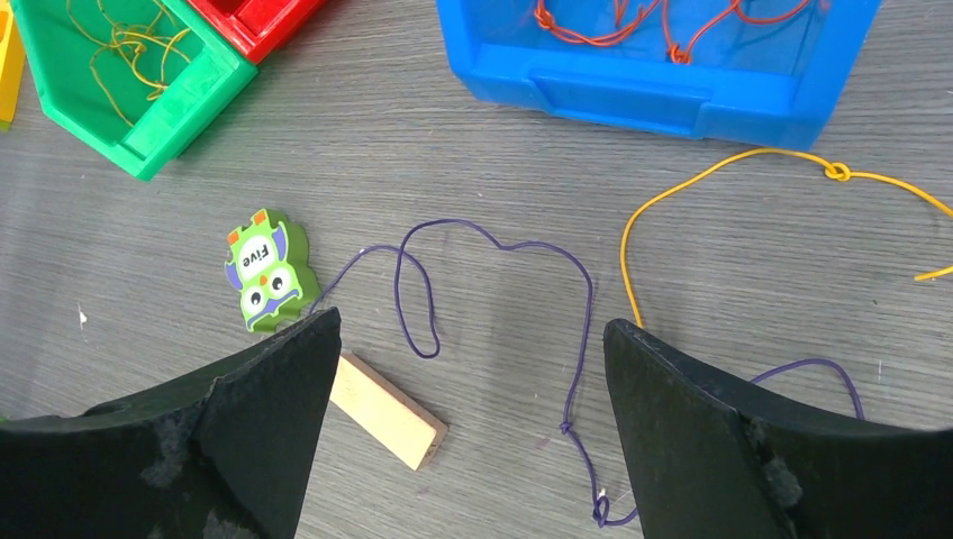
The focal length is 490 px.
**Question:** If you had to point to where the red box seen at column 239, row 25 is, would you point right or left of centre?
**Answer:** left

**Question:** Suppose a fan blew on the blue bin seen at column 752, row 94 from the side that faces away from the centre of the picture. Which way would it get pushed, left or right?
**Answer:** left

